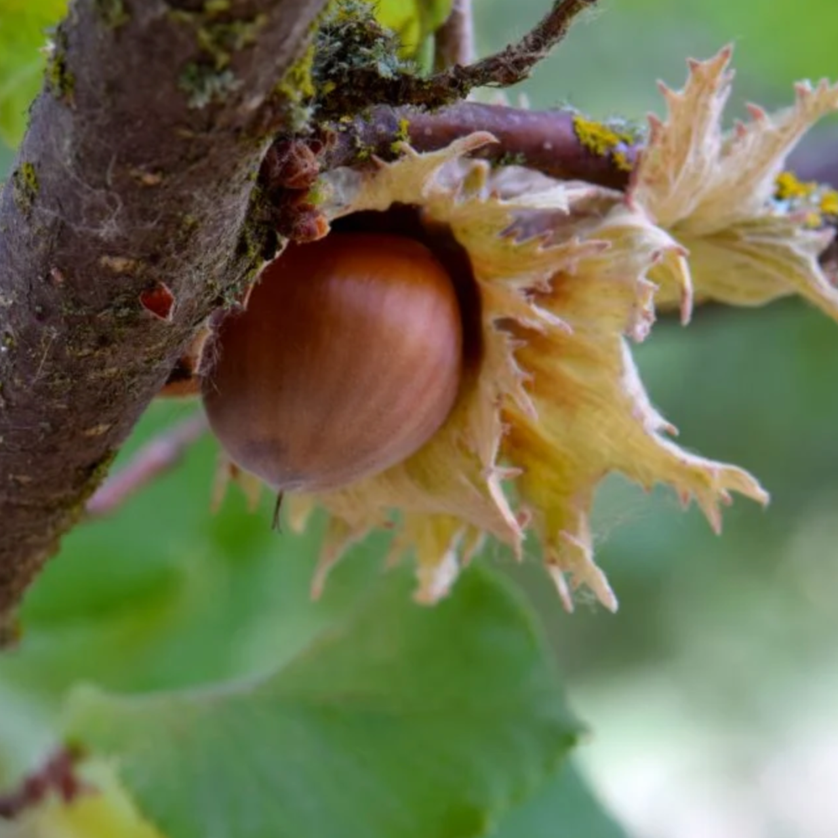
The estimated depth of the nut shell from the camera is 12 cm.
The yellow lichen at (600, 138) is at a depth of 13 cm.
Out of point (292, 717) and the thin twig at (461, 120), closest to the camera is the thin twig at (461, 120).
